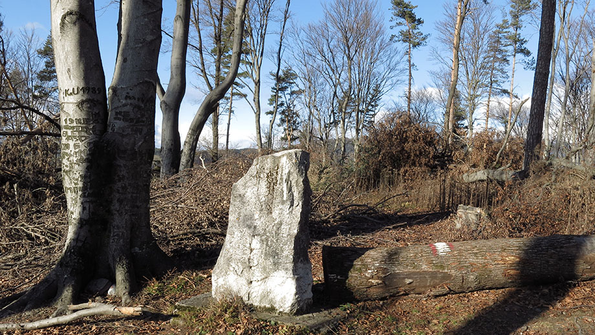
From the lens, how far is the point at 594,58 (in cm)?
2259

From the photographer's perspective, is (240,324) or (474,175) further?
(474,175)

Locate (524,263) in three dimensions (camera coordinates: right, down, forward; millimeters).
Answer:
(2734, 1155, 4762)

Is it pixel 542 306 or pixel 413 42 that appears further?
pixel 413 42

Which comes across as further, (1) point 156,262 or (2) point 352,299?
(1) point 156,262

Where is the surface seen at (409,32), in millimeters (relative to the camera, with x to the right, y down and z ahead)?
(7748, -9410, 27500)

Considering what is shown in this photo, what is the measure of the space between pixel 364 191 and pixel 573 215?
22.4 feet

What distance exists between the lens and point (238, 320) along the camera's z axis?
3814 mm

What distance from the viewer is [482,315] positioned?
4.27m

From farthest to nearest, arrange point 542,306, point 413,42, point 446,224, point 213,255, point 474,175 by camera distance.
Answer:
1. point 413,42
2. point 474,175
3. point 446,224
4. point 213,255
5. point 542,306

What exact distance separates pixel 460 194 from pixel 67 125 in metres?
8.45

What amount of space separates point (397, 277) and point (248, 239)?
1.74 metres

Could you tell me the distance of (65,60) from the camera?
185 inches

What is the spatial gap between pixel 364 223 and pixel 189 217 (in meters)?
3.64

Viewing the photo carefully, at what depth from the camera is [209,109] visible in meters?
10.6

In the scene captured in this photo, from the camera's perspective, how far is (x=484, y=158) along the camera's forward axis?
14.0 m

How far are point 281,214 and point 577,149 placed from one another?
924 cm

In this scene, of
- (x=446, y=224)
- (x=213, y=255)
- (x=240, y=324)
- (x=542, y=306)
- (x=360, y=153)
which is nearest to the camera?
(x=240, y=324)

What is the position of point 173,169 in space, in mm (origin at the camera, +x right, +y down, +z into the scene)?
(-3166, 58, 10070)

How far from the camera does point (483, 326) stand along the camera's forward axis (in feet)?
13.4

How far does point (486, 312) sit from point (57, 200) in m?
6.94

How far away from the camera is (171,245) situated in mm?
6266

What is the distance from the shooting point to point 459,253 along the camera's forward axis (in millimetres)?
4711
